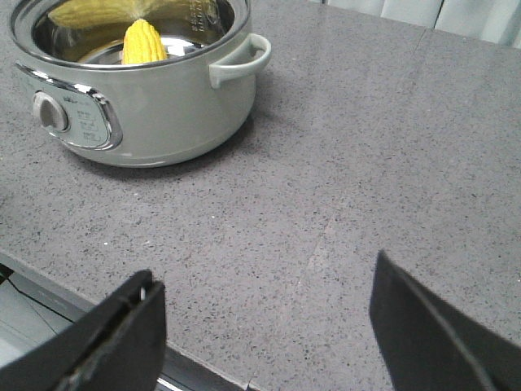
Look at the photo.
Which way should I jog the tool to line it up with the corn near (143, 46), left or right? Left
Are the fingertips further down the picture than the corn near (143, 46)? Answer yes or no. Yes
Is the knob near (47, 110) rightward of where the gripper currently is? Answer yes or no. No
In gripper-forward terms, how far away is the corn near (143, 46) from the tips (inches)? About 14.3 inches
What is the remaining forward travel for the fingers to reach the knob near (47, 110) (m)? About 0.268 metres
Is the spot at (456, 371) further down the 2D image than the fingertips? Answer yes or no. Yes
